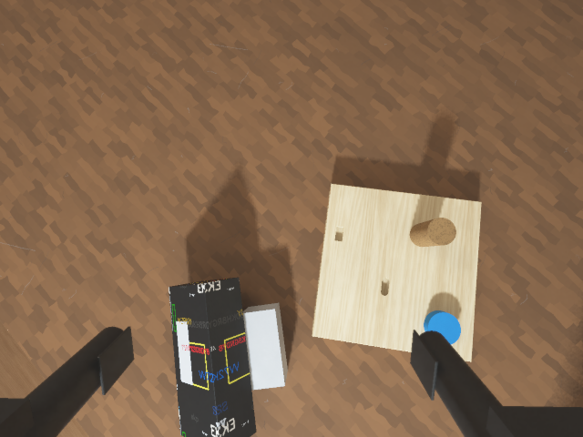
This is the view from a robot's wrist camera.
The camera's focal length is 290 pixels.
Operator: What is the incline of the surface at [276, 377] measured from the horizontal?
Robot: approximately 0°
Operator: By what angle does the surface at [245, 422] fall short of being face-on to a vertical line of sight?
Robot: approximately 52°
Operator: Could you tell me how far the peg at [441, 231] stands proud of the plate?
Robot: approximately 2 in
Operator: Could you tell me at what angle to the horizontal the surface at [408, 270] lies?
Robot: approximately 0°
